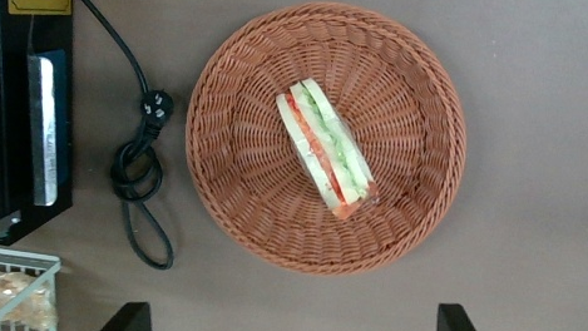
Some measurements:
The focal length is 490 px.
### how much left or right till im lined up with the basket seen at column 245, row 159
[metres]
0.088 metres left, roughly.

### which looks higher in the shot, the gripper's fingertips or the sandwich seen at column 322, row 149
In the shot, the sandwich seen at column 322, row 149 appears higher than the gripper's fingertips.

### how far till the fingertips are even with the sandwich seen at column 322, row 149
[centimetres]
The sandwich seen at column 322, row 149: 30.6 centimetres.

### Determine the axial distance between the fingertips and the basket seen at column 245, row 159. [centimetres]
About 40.0 centimetres.

